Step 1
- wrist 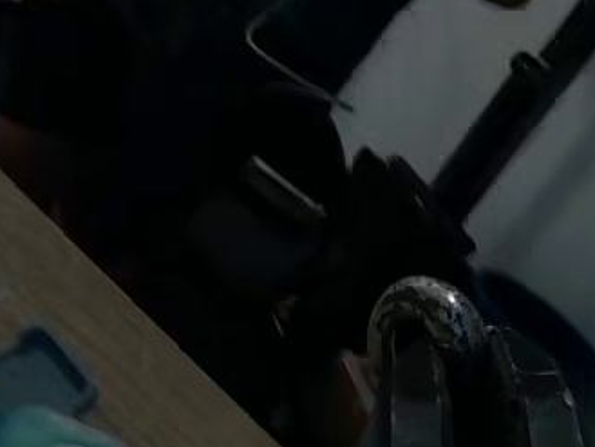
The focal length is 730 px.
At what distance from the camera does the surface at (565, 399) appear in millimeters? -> 79
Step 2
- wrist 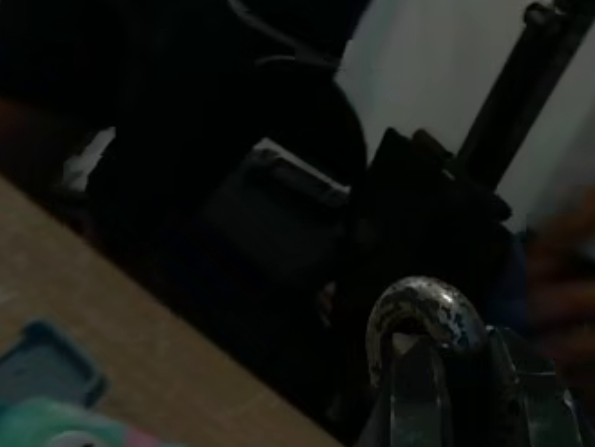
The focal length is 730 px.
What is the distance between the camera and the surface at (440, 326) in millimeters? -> 101
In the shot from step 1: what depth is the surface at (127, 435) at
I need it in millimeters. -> 367
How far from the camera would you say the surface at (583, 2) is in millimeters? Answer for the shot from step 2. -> 1133
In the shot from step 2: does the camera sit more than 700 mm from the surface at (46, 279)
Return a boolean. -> False
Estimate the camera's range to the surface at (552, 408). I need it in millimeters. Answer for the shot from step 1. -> 78
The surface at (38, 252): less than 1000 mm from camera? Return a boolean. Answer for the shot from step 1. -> True
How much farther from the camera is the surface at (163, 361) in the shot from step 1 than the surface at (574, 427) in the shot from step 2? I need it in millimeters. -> 348
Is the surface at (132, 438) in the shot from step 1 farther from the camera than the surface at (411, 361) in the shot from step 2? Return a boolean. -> True
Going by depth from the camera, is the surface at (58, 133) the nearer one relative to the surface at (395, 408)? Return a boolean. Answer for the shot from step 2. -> False
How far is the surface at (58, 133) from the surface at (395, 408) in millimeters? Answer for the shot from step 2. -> 924
